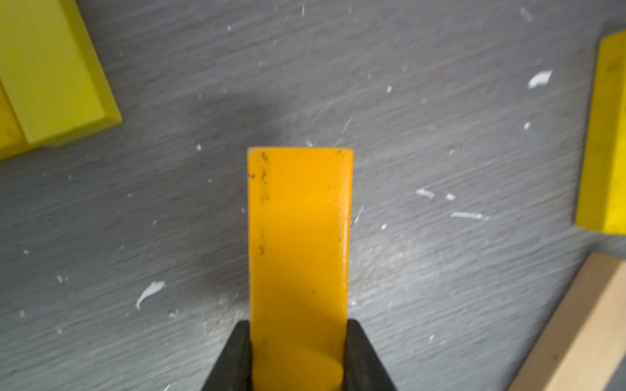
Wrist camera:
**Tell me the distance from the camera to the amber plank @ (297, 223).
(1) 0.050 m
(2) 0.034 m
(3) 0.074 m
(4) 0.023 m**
3

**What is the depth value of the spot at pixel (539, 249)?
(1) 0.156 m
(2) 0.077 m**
1

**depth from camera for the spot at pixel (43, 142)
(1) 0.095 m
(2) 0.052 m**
1

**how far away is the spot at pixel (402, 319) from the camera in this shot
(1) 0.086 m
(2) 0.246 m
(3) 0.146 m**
3

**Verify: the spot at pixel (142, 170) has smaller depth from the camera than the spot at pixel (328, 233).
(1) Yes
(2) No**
2

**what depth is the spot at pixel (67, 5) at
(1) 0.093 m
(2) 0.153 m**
1

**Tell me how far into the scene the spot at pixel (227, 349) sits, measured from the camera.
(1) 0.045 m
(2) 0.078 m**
2

